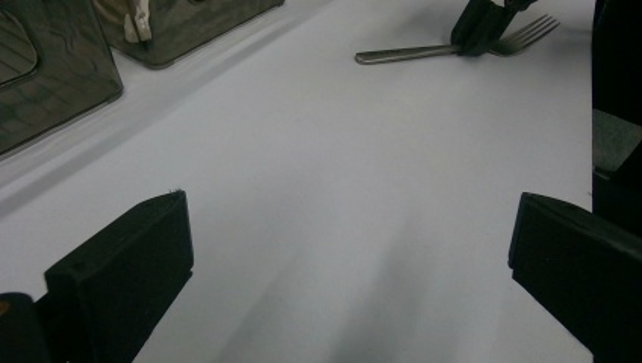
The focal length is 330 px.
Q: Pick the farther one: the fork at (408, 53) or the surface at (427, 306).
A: The fork at (408, 53).
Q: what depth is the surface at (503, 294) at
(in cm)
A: 14.7 cm.
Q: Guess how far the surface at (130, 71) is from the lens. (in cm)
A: 20.5 cm.
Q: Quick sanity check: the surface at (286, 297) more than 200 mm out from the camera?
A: No.
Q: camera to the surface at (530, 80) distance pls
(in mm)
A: 270 mm.
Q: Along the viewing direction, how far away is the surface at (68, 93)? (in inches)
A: 6.4 in.
